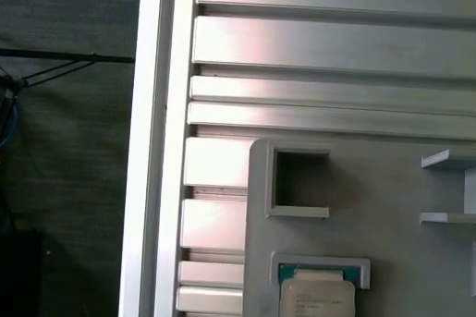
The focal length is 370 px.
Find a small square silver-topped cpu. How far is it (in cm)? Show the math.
Pixel: (317, 300)
Endpoints: (280, 310), (354, 313)
Span in pixels = √((354 − 280)² + (313 − 310)²) = 74 px
Real span ≈ 4.3 cm
Depth = focal length × real span / span in pixels = 370 × 4.3 / 74 = 21.5 cm
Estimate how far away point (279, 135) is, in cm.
23.7
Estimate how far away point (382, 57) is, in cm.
23.7
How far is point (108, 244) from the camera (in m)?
1.08
